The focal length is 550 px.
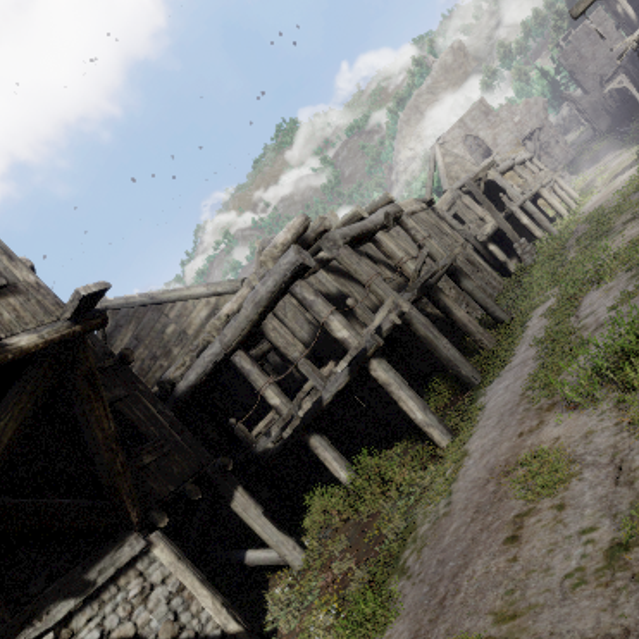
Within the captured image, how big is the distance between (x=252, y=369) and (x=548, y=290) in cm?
818

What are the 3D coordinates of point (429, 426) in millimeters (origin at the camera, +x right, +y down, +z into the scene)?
(2143, 2110, 10377)

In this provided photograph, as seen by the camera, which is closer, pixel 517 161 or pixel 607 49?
pixel 517 161

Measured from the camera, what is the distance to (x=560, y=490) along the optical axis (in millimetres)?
5643

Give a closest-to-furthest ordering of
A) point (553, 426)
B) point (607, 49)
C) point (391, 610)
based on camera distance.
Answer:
1. point (391, 610)
2. point (553, 426)
3. point (607, 49)

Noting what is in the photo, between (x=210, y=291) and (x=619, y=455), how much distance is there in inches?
453

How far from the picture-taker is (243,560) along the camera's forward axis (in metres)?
11.1

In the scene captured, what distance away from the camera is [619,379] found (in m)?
6.33

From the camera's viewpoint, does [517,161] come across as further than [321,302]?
Yes

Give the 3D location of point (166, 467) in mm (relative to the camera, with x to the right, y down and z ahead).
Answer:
(-2781, 2761, 9975)

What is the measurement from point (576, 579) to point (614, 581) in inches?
15.3

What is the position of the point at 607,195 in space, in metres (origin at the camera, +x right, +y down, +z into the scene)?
(13.43, -5.61, 25.77)

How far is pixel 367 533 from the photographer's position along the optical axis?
9447 millimetres

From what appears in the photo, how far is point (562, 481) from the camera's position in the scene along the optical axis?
5.59m

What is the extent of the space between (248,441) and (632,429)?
8908 millimetres

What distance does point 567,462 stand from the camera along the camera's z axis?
6030mm

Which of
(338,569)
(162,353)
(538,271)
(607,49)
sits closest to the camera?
(338,569)

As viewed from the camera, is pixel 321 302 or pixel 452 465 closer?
pixel 452 465

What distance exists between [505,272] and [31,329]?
80.3 feet

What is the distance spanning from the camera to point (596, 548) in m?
4.43

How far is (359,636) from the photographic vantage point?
6.47 metres

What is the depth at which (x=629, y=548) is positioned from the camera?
4138 millimetres

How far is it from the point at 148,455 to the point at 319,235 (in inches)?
251
